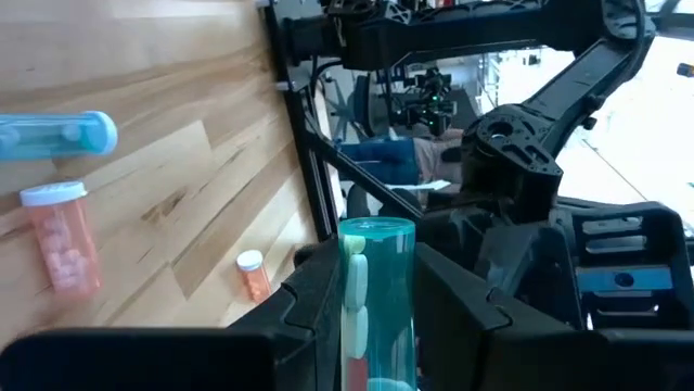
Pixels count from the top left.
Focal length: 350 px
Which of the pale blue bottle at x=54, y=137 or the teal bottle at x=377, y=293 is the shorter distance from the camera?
the teal bottle
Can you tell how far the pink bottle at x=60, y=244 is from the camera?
~196 mm
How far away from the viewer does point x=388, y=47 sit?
~449 mm
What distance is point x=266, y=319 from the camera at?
~61 mm
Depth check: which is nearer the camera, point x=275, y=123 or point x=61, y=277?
point x=61, y=277
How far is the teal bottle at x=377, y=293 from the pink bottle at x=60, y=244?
~200 mm
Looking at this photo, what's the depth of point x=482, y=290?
~74 mm
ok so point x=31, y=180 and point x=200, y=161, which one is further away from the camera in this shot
point x=200, y=161
